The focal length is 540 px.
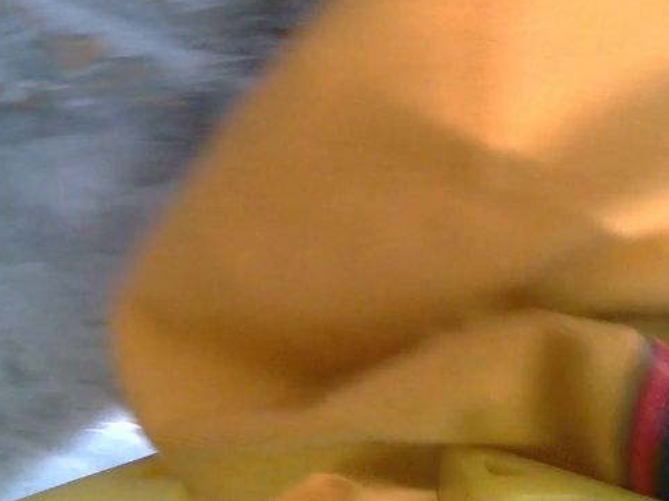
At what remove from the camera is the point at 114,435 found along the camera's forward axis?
0.334ft

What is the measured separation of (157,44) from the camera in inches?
3.58

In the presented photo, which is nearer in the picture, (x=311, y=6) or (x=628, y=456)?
(x=628, y=456)

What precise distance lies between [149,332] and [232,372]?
16mm

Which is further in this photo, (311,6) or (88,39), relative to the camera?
(311,6)

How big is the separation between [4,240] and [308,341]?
5.2cm

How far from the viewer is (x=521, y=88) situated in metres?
0.09

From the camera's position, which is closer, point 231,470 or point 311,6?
point 231,470

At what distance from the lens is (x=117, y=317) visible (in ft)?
0.30

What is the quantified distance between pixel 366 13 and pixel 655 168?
5.9cm

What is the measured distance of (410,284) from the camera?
9.6 cm

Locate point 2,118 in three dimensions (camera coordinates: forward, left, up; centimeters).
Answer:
(8.0, 5.1, 2.0)

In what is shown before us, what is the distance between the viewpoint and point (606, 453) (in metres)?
0.08

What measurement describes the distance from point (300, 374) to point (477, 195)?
1.74 inches

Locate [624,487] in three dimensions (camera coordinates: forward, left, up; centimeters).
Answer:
(7.5, -4.1, -3.3)

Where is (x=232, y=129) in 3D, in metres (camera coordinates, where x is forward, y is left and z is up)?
(0.093, 0.018, 0.021)

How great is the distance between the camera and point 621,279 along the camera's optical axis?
99 mm

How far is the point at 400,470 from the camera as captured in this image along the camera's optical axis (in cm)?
8.6

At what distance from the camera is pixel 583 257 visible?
9.8 cm

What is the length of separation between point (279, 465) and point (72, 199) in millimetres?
55
